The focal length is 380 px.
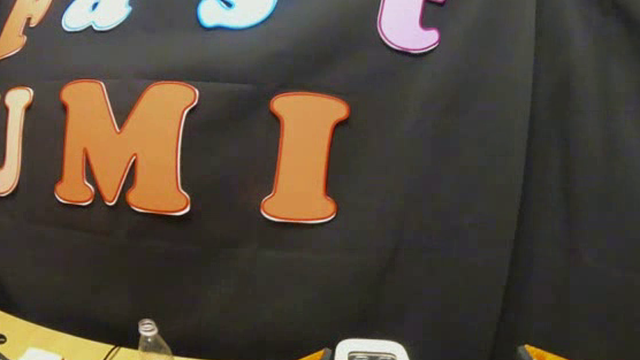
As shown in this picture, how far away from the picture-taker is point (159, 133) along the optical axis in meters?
0.768

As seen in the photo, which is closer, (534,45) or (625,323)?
(625,323)

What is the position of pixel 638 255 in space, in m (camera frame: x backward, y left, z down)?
(-0.527, -0.604, 0.154)

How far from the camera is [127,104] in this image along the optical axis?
0.744m

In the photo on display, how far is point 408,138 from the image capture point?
0.822m

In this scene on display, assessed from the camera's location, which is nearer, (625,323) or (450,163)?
(625,323)

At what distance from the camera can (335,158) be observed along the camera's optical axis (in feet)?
2.710

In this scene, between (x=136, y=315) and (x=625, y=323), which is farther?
(x=136, y=315)

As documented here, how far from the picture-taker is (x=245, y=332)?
856 millimetres

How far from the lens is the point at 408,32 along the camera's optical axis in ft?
2.571

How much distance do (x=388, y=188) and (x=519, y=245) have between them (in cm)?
40.2

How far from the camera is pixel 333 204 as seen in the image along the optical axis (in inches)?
32.98

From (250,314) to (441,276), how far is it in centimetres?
47.8

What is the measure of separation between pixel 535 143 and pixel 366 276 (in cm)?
58.2

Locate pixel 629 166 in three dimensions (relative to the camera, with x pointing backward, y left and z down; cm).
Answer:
(-58.2, -61.4, -5.3)

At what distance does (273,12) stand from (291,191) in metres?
0.451

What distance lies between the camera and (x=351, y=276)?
0.870 meters

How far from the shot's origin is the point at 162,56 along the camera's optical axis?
2.425ft

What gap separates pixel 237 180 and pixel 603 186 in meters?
0.790

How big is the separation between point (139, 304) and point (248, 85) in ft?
2.057

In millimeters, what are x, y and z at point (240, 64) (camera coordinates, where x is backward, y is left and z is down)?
(-771, 181, -278)
